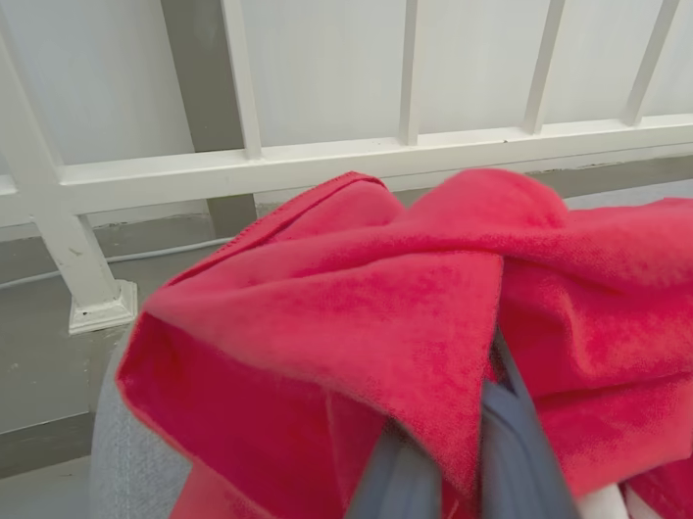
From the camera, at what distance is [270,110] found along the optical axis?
0.602 metres

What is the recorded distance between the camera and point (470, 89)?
2.142 feet

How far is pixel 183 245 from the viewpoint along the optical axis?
0.690 m

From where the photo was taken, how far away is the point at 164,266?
658 millimetres
